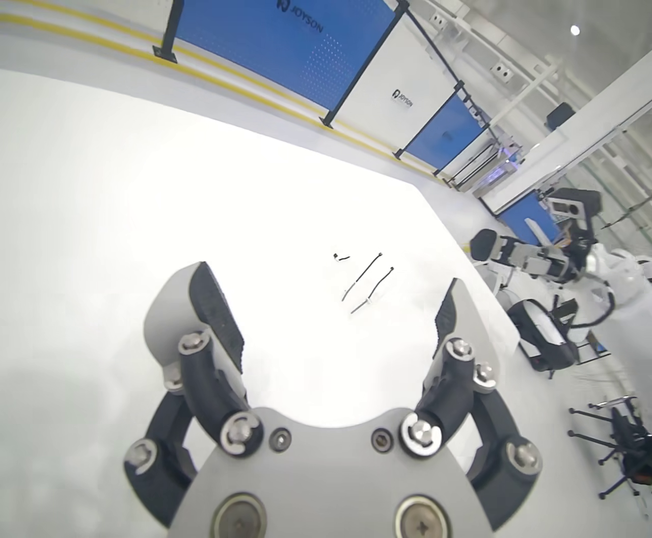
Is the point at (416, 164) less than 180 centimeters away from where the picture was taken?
No.
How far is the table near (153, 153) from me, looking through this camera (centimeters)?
28 centimeters.
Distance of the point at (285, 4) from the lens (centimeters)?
153 centimeters.
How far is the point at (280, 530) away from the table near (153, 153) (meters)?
0.36 meters.
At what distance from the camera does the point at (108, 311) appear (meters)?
0.17 meters.
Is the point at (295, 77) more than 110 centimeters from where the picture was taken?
Yes.
